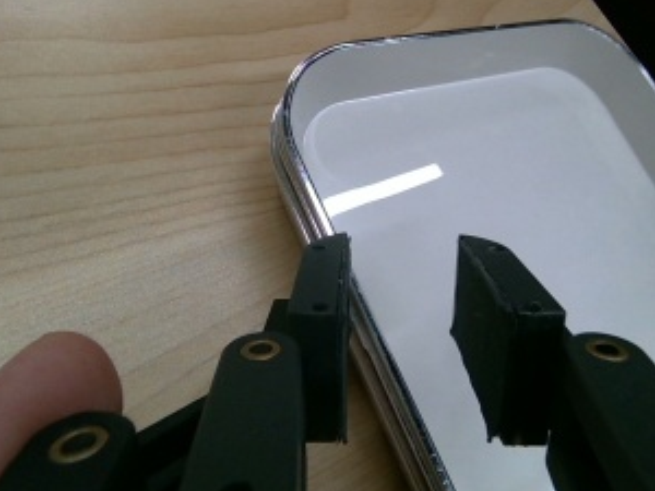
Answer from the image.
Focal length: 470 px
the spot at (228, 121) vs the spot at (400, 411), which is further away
The spot at (228, 121)
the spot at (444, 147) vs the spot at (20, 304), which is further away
The spot at (444, 147)
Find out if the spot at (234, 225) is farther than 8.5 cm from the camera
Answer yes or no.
Yes
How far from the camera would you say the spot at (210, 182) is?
13.9 cm
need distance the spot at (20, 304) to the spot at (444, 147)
13.9 cm
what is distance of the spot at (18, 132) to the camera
12.5 cm
